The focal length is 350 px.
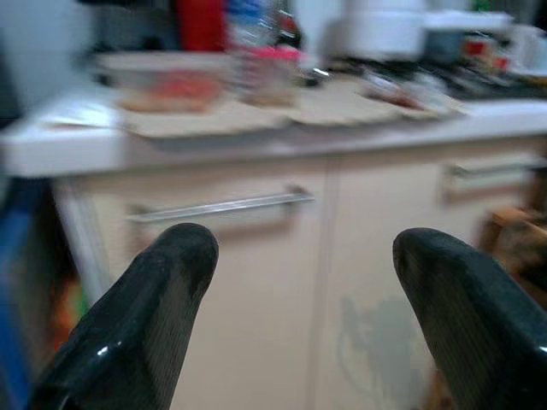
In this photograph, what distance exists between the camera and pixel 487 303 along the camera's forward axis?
63mm

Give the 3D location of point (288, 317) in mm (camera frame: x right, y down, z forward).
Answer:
(21, 171, 538)

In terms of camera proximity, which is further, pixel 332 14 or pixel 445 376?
pixel 332 14

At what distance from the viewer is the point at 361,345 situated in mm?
637

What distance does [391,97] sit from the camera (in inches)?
19.28

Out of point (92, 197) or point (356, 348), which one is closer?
point (92, 197)

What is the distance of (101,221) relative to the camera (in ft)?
1.218

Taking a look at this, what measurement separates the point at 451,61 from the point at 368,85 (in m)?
0.500

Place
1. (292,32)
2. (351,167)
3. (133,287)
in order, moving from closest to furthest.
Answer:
(133,287) → (351,167) → (292,32)

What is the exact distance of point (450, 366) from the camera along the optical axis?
2.94 inches

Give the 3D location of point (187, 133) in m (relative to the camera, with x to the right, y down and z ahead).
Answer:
(-0.083, -0.069, 0.333)

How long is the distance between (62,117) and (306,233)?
0.313 metres

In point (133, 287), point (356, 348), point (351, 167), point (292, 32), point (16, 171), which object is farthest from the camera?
point (292, 32)

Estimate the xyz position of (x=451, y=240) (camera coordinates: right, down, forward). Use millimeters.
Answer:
(43, 8, 85)

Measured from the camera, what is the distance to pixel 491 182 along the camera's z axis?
549mm

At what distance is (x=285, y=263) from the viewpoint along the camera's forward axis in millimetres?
487

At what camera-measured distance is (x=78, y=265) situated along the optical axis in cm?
38.6

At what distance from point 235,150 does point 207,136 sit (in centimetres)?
3.6

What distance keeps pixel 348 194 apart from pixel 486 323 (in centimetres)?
41.4

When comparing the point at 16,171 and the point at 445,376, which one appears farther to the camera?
the point at 16,171

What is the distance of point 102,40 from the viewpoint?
0.821 m

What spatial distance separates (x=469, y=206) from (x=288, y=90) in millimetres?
354

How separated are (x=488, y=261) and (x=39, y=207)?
424 millimetres
